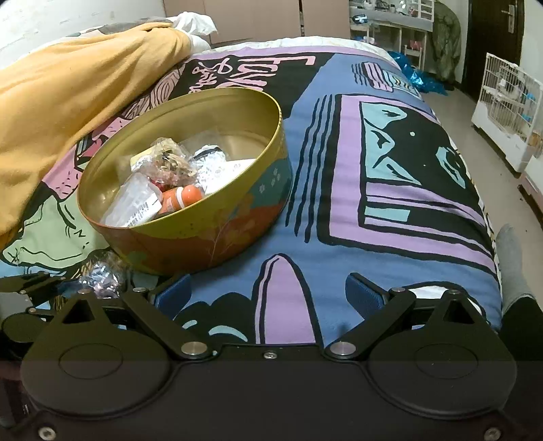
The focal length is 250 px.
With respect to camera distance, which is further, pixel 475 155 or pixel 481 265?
pixel 475 155

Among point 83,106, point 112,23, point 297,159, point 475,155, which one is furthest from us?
point 475,155

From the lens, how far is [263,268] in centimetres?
24.1

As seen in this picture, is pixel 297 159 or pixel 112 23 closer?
pixel 297 159

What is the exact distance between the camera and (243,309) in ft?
0.69

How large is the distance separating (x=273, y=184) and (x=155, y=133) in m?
0.26

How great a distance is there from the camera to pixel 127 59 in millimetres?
555

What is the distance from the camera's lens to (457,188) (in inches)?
11.11

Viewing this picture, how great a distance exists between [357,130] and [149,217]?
1.061 ft

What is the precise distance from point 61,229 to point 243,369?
446mm

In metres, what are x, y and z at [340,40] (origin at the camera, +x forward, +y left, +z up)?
(0.802, -0.277, 0.681)

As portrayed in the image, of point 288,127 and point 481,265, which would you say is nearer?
point 481,265

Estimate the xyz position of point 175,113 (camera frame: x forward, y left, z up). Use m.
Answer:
(0.390, 0.162, 0.171)

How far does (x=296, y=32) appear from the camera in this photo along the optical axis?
1817 millimetres

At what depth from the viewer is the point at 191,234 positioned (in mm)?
213

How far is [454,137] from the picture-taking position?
1.42m

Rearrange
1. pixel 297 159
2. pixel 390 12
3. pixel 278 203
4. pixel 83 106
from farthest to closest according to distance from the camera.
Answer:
pixel 390 12 > pixel 83 106 > pixel 297 159 > pixel 278 203

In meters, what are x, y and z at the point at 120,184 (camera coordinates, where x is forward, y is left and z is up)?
(0.366, 0.248, 0.047)

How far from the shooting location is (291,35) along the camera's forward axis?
6.028ft

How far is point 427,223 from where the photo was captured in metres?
0.25

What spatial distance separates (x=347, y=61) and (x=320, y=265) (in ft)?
2.13

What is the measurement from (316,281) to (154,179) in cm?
22.9

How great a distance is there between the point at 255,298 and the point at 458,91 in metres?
3.17
